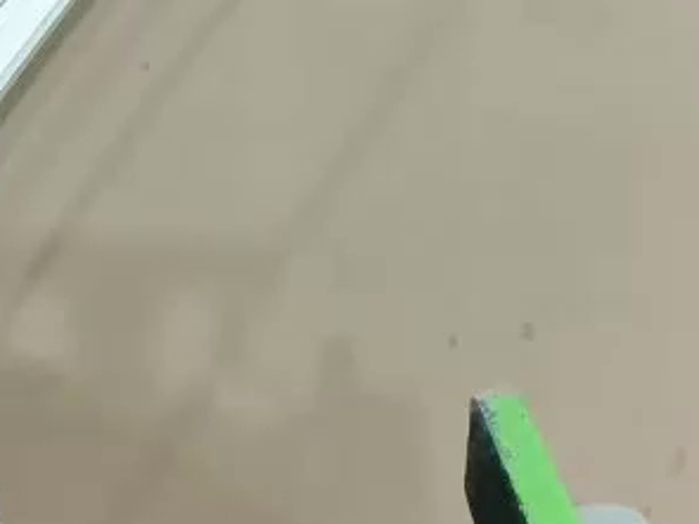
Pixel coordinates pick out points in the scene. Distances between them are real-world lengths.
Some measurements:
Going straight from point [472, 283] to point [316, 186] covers 59 millimeters.
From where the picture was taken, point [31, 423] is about 235 millimeters away.
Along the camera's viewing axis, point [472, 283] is 276 millimeters out.
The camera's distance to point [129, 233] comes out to 246 millimeters.
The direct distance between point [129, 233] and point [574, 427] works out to 159 millimeters.
